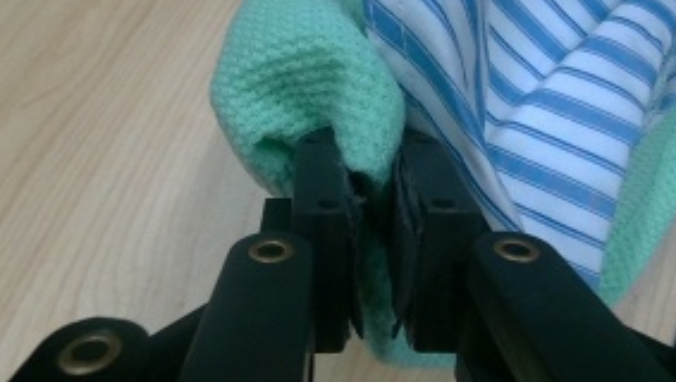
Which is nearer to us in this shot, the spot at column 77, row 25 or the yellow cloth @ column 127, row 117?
Yellow cloth not found.
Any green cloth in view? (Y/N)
Y.
